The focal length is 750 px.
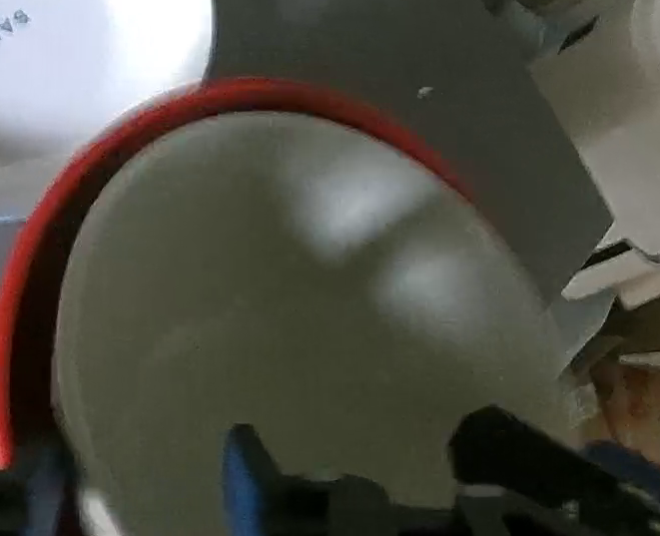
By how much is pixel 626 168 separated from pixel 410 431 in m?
0.446

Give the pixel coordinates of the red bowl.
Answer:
(25,299)

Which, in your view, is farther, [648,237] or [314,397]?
[648,237]

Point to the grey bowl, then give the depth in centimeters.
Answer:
(305, 299), 20.6 centimeters

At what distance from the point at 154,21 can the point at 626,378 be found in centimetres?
72.6

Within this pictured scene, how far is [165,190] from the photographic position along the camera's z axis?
169 millimetres

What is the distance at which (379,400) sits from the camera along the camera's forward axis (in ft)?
0.700

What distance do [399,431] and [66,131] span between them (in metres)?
0.152

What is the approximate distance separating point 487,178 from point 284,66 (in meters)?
0.117

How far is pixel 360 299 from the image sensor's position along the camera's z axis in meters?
0.213

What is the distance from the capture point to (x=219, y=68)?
28.9cm

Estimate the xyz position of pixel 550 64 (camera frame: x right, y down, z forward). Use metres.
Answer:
(0.209, -0.181, 0.640)

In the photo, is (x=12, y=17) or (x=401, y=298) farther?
(x=12, y=17)

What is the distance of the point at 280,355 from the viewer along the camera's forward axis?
7.90 inches

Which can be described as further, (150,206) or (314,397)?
(314,397)

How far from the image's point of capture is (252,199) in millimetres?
189

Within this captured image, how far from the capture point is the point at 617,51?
0.557 m

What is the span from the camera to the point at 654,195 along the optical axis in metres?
0.576

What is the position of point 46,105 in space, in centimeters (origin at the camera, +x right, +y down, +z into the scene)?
(-9.9, -5.8, 24.2)
